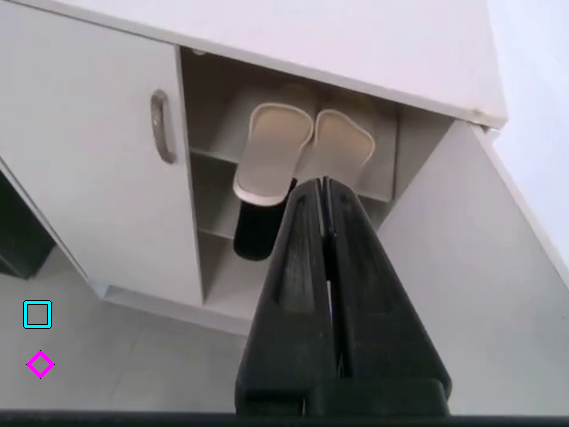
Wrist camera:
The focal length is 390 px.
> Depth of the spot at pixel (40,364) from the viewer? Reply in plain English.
Somewhere near 37.8 in.
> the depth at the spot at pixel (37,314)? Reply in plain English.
Around 40.0 in.
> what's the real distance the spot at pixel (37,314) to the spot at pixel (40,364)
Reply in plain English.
I get 5.1 in.
